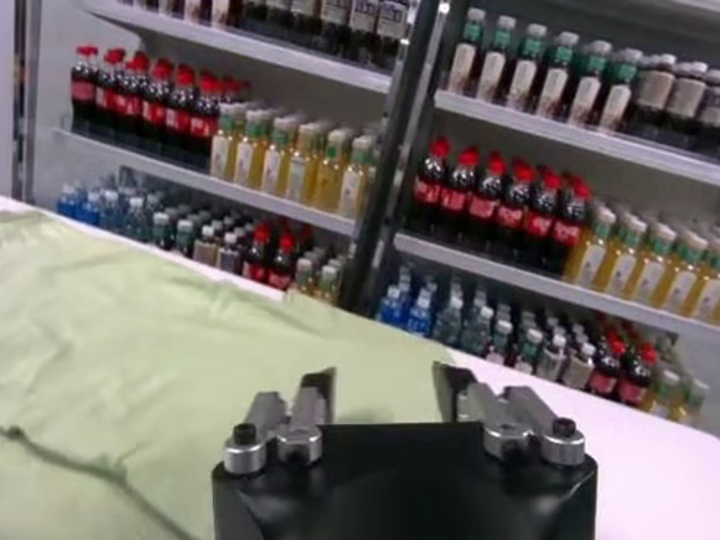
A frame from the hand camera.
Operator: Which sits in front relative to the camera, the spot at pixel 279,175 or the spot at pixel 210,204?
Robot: spot at pixel 279,175
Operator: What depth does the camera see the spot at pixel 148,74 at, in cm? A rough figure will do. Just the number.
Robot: 130
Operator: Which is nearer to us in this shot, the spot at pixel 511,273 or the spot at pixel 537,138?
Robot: spot at pixel 511,273
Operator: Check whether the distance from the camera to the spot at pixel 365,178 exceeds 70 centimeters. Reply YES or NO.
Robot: YES.
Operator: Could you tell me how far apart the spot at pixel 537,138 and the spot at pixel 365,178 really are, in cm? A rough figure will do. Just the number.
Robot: 55
